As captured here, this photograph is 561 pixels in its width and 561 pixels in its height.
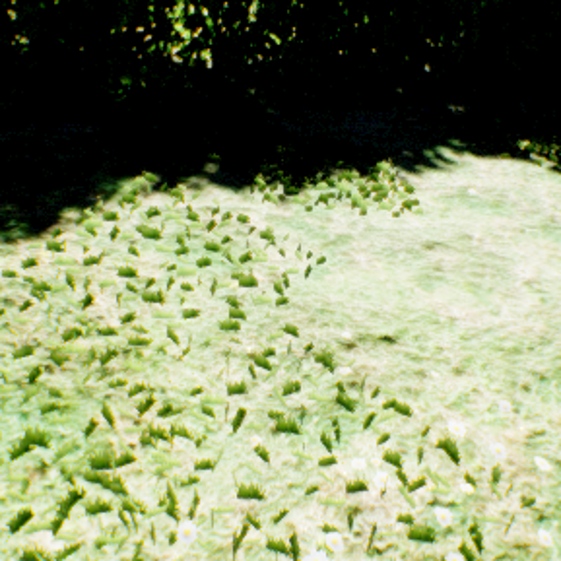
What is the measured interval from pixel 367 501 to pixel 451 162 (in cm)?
409

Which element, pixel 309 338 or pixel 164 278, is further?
pixel 164 278

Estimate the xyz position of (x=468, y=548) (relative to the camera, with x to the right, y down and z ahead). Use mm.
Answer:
(707, 989, 2370)

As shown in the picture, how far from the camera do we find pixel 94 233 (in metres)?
3.73

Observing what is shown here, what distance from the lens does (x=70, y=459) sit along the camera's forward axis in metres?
2.64

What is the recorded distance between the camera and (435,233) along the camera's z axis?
4.50 metres

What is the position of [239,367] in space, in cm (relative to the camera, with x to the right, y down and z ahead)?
(-19, 41, 309)

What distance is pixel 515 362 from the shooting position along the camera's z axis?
11.0 ft

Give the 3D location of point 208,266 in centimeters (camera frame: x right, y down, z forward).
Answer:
(-42, -9, 369)

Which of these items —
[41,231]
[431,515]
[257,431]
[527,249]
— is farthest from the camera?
[527,249]

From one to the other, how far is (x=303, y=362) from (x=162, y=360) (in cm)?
70

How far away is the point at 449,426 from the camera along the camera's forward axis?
2.78m

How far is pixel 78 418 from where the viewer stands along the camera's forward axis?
9.21 ft

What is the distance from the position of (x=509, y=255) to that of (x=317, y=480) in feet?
8.31

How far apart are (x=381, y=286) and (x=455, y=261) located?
0.73 metres

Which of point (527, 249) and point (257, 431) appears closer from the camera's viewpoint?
point (257, 431)

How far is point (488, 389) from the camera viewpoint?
314cm

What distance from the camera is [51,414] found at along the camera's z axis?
111 inches

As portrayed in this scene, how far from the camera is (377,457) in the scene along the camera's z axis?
8.89ft

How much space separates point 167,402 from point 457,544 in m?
1.35

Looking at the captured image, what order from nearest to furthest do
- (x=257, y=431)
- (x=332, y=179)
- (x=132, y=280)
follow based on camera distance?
(x=257, y=431), (x=132, y=280), (x=332, y=179)

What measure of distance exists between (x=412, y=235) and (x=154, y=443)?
98.6 inches

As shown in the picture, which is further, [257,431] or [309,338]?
[309,338]
